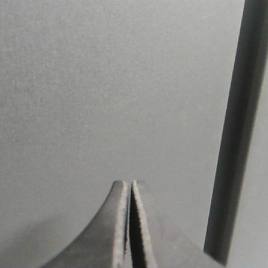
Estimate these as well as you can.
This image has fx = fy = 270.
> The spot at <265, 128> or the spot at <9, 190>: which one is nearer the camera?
spot at <9, 190>
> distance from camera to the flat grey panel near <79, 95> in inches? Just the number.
6.8
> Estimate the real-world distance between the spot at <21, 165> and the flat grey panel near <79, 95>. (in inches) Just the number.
2.2
